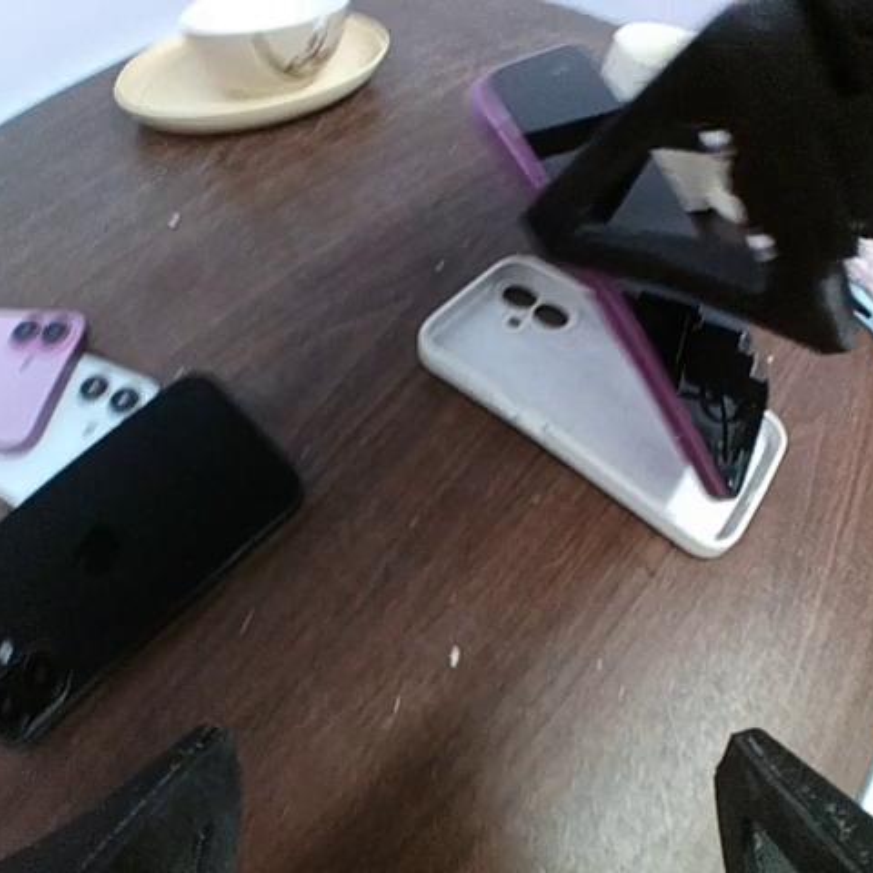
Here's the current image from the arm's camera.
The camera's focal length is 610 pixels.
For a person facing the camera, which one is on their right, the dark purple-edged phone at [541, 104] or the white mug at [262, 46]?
the white mug
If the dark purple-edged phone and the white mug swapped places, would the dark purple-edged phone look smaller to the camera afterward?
yes
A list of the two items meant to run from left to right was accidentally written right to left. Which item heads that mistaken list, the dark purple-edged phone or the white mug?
the dark purple-edged phone
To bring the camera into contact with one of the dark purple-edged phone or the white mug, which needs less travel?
the dark purple-edged phone
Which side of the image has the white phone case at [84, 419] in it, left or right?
left
